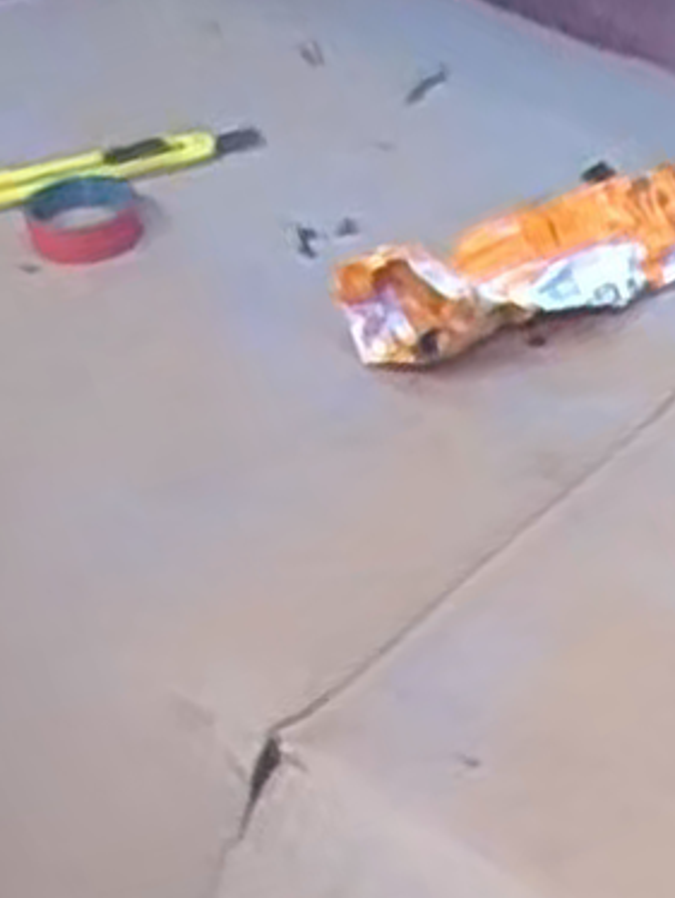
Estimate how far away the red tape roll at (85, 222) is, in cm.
69.1
